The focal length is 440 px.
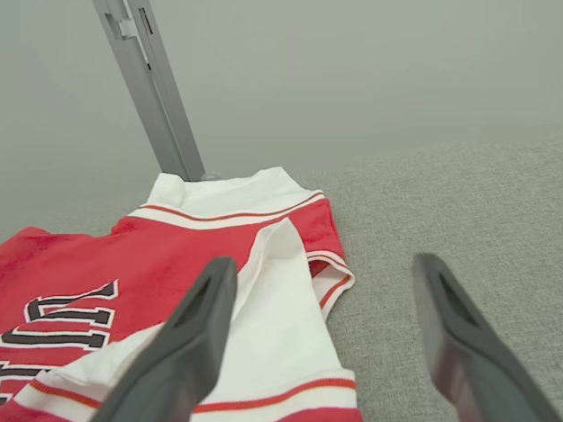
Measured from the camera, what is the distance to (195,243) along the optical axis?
312 mm

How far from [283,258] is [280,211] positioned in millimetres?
83

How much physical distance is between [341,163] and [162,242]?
0.596 ft

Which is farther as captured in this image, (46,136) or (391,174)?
(46,136)

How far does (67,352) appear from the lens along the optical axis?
0.765 feet

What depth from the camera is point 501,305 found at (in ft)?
0.734

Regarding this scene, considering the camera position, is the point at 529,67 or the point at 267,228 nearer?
the point at 267,228

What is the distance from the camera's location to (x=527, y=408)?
63 mm

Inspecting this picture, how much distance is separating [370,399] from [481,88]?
2.023ft

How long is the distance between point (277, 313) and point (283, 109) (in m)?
0.535

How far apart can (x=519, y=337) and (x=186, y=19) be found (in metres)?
0.609

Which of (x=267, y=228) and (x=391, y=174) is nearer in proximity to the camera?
(x=267, y=228)

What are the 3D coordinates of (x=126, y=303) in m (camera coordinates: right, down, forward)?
(-0.089, 0.054, 0.260)

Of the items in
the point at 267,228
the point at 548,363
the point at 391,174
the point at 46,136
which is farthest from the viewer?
the point at 46,136

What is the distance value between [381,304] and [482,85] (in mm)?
560

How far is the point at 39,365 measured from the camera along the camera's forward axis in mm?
229

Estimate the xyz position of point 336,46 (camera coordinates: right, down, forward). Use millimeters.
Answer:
(81, -240, 658)

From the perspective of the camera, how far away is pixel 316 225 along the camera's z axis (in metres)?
0.292

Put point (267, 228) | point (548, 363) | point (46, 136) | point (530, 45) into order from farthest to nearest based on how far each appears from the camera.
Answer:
point (46, 136)
point (530, 45)
point (267, 228)
point (548, 363)

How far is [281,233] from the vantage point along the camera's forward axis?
24.7 cm

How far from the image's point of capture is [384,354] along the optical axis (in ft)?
0.695

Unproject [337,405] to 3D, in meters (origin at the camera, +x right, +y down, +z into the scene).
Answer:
(0.020, 0.069, 0.154)

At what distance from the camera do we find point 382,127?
715mm
